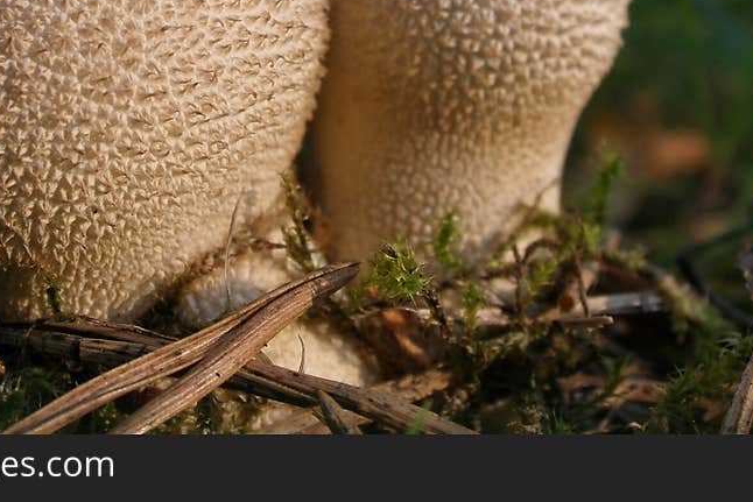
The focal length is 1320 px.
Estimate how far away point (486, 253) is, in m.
0.12
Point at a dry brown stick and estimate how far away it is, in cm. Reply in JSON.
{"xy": [241, 381], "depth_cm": 10.3}
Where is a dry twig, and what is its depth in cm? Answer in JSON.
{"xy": [159, 361], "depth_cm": 10.0}
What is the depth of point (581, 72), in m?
0.12
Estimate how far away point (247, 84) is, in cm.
10.4
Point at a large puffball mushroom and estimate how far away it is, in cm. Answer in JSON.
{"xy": [67, 63], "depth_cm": 9.7}
